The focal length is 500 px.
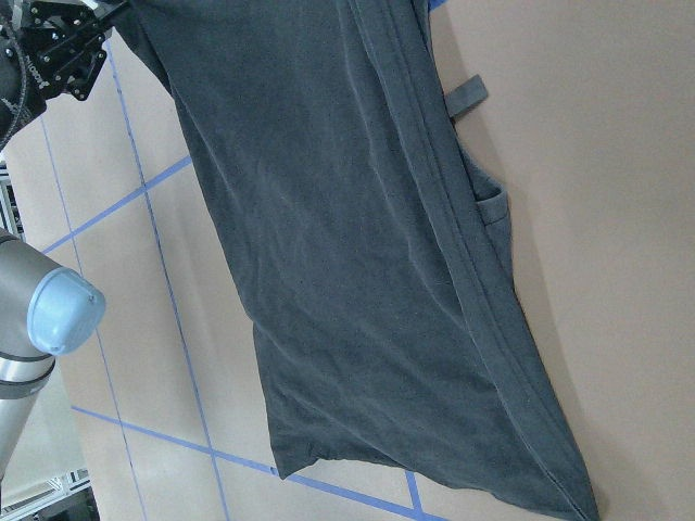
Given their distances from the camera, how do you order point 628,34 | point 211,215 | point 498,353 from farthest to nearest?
point 211,215 → point 498,353 → point 628,34

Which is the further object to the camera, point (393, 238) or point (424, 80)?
point (393, 238)

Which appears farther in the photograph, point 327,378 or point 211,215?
point 211,215

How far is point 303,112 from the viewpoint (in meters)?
0.448

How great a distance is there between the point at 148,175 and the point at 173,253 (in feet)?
0.383

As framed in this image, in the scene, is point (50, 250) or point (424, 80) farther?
point (50, 250)

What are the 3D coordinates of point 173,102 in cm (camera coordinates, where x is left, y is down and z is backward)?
(21.4, -19.1, -61.2)

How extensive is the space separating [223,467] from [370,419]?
35.9cm

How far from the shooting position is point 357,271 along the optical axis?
43.6 cm

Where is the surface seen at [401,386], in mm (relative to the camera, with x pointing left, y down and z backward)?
(-44, 107, -419)

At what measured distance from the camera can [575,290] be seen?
12.05 inches

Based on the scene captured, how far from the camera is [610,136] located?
275mm

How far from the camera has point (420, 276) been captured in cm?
38.5

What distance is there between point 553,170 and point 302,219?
0.796 feet

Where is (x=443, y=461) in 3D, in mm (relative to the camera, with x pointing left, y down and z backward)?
(-76, 163, -403)

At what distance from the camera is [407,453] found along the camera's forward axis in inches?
17.02

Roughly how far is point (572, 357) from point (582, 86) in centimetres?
16.3

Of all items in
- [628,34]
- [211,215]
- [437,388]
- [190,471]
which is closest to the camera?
[628,34]

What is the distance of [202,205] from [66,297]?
0.624 ft

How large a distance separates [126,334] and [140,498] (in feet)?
1.264

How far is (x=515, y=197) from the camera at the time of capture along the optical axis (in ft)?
1.058

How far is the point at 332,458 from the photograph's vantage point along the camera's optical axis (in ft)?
1.703

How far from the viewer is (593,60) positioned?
27.4cm
